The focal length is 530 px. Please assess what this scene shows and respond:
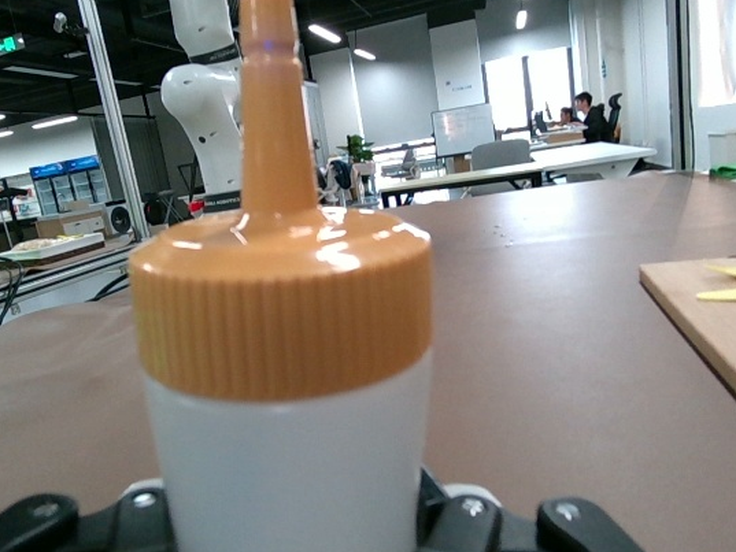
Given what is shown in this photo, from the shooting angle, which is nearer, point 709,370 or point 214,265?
point 214,265

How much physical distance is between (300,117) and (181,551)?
81mm

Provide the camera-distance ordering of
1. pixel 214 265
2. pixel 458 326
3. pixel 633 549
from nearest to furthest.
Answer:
pixel 214 265, pixel 633 549, pixel 458 326

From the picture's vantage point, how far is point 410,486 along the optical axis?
9.9 cm

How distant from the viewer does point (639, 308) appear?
509 mm

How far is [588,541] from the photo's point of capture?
0.335 ft

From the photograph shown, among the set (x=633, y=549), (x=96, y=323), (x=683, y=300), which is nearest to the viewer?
(x=633, y=549)

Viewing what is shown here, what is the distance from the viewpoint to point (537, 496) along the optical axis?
27.5cm

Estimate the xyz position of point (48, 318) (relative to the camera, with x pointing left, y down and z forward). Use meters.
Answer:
(0.500, 0.067, 0.811)

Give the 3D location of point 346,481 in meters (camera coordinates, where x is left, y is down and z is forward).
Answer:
(0.003, 0.032, 0.082)

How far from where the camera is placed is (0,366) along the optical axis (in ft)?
2.034

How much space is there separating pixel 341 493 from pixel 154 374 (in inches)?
1.37

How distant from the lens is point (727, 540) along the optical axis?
0.231 metres

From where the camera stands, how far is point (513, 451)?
31.5 centimetres

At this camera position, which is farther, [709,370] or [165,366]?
[709,370]

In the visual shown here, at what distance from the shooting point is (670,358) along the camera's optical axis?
0.402m

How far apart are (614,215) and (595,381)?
2.294 feet

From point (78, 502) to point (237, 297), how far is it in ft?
1.078

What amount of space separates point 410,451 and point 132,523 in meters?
0.061

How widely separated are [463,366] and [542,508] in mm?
331

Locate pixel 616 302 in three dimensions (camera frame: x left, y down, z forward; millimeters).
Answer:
(-249, 26, 539)

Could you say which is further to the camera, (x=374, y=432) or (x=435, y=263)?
(x=435, y=263)

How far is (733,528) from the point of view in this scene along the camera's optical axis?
0.778 feet
